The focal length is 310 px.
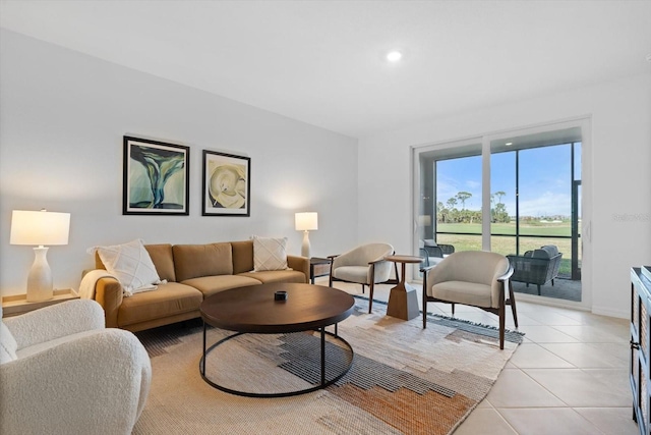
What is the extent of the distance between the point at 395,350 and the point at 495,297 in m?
0.98

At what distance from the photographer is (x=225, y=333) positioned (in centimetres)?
299

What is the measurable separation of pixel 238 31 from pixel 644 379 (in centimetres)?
335

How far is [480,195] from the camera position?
15.3 ft

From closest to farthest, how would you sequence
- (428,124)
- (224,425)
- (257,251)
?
(224,425), (257,251), (428,124)

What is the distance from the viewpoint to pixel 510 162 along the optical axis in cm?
438

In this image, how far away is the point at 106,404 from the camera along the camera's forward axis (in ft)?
3.99

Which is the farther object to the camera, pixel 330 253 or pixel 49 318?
pixel 330 253

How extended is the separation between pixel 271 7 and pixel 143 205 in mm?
2352

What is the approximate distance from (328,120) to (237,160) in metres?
1.68

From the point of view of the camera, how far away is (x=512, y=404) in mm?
1852

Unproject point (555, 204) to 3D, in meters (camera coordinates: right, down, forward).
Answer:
(2.95, -0.17, 4.04)

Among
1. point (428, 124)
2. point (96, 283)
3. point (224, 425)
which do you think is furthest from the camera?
point (428, 124)

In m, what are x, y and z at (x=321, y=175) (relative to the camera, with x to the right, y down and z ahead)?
(-0.06, -0.72, 5.41)

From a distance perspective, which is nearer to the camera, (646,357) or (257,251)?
(646,357)

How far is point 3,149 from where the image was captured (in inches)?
103

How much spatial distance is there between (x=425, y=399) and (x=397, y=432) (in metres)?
0.37

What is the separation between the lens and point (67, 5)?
7.72ft

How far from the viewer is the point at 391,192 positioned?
5.57 m

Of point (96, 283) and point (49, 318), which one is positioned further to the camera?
point (96, 283)

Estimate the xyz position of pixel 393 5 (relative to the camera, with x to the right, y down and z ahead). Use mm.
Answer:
(496, -1551, 2307)

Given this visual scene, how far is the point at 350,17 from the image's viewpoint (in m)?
2.44

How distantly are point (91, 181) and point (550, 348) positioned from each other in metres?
4.43
